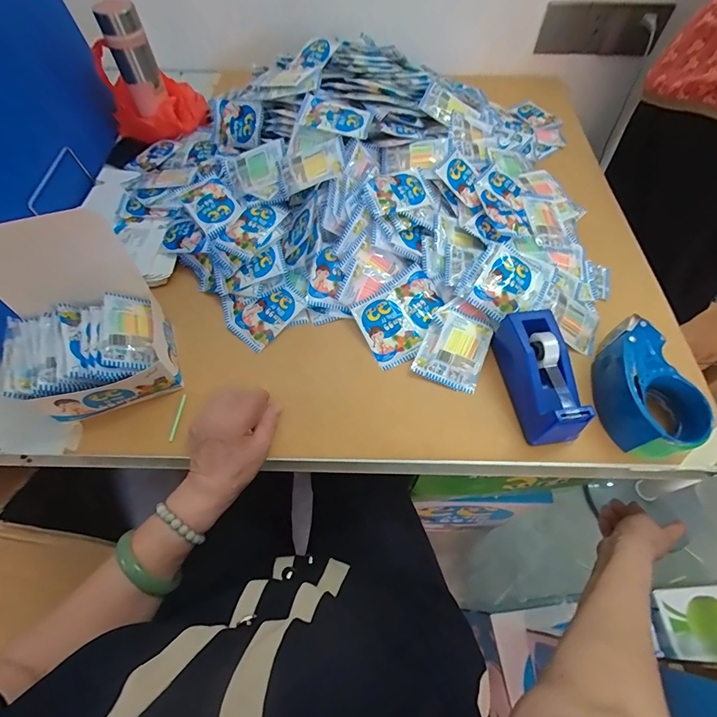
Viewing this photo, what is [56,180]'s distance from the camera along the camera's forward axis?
607 mm

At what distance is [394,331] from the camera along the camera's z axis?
0.53 meters

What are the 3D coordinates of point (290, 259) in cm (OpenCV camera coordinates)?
(-9.5, -13.9, 54.7)

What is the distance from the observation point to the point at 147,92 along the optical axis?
69.7 cm

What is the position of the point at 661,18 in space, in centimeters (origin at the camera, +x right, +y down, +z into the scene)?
(63.8, -71.6, 82.3)

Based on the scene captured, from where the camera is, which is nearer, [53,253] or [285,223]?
[53,253]

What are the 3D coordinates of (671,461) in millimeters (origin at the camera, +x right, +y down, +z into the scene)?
(366, 121, 457)

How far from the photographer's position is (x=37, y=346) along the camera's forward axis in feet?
1.40

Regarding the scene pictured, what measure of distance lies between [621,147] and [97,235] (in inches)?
38.36

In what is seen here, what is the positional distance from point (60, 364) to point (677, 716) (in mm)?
700

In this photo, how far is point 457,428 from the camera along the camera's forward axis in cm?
48.9

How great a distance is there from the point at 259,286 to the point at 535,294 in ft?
1.25

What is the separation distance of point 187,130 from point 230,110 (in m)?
0.16

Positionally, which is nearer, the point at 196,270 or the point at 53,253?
the point at 53,253

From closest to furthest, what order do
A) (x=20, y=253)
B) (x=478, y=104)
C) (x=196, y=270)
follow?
(x=20, y=253) → (x=196, y=270) → (x=478, y=104)

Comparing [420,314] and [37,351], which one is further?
[420,314]

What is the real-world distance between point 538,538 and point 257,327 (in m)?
0.94

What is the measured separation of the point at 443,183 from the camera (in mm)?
579

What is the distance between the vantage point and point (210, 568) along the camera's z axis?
595mm

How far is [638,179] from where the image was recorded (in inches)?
32.02

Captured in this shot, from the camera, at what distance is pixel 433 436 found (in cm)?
49.0

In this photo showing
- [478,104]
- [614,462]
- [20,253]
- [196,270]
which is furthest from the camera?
[478,104]

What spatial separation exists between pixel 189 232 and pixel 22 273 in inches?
8.52
